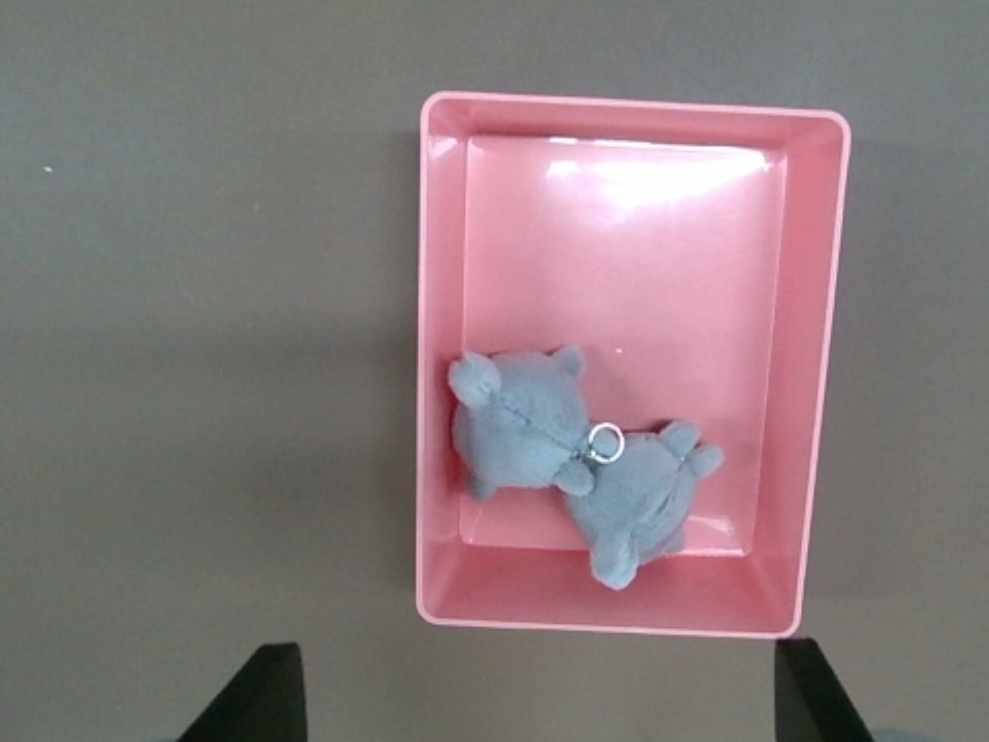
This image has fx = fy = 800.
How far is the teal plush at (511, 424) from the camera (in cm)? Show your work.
Actual size ≈ 8.6 cm
Edge pixels: (455, 428), (588, 419)
Apparent size = sqrt((588 - 455)^2 + (428 - 419)^2) = 133 px
Depth = focal length * actual size / apparent size = 800 * 8.6 / 133 = 51.7 cm
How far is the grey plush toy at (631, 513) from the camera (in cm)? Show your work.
Actual size ≈ 10.3 cm
Edge pixels: (592, 553), (697, 448)
Apparent size = sqrt((697 - 592)^2 + (553 - 448)^2) = 148 px
Depth = focal length * actual size / apparent size = 800 * 10.3 / 148 = 55.7 cm
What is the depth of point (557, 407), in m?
0.51
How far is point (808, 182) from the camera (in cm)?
50.4
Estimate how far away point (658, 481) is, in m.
0.52
